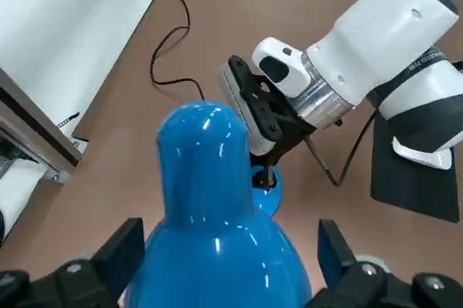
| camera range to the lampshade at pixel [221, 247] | 14.4 centimeters |
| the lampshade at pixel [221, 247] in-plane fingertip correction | left: 0.5 centimeters, down: 0.6 centimeters |
